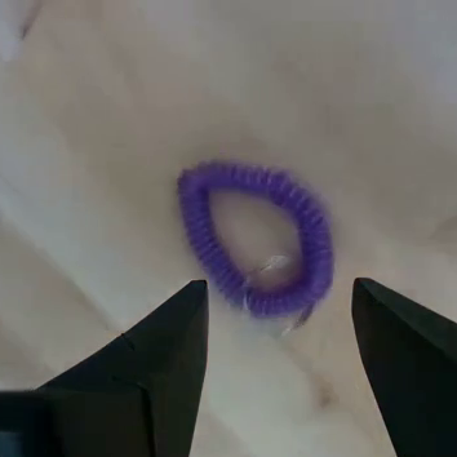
> The purple keychain: how wide? Tell me briefly.
The width of the purple keychain is 4.5 centimetres.
